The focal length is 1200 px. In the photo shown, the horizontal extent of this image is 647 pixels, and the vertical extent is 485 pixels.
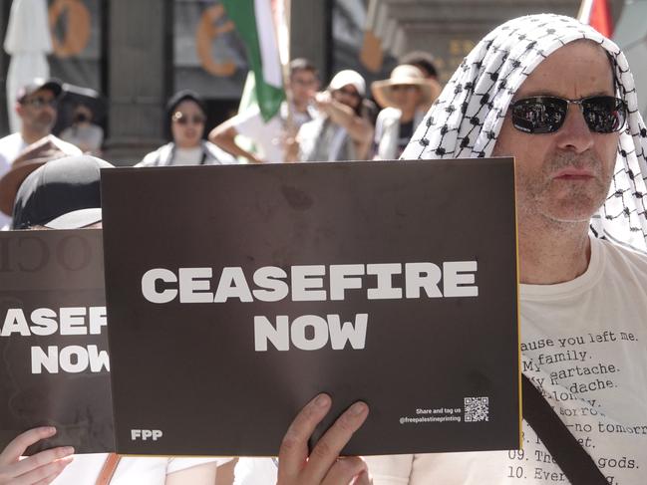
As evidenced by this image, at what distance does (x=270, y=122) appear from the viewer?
8820 millimetres

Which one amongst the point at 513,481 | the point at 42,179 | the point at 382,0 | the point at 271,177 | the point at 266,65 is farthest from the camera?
the point at 382,0

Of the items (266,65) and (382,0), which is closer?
(266,65)

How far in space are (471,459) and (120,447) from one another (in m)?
0.70

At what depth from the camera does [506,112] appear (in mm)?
2517

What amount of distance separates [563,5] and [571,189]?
9.47 metres

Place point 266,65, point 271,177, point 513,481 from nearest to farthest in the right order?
1. point 271,177
2. point 513,481
3. point 266,65

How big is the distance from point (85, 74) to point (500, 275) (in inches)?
670

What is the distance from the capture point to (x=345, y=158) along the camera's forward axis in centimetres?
811

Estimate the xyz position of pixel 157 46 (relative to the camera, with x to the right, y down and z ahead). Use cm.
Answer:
(-247, -292, 1780)

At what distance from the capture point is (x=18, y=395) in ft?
6.65

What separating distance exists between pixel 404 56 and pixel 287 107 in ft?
6.84

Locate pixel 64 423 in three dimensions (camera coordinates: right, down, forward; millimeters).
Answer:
(-438, 307, 2026)

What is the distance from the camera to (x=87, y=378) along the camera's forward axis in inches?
80.2

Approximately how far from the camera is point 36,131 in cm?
786

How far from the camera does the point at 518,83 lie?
2.46 metres

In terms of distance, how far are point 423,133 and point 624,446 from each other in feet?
2.74

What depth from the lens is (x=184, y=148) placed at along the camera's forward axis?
8172mm

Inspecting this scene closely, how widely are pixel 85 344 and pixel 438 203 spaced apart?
25.9 inches

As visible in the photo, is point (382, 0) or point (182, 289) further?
point (382, 0)

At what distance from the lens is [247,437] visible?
182 centimetres

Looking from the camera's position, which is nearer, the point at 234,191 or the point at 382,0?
the point at 234,191

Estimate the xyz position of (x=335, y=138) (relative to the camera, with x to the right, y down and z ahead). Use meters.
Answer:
(0.08, -0.72, 8.33)
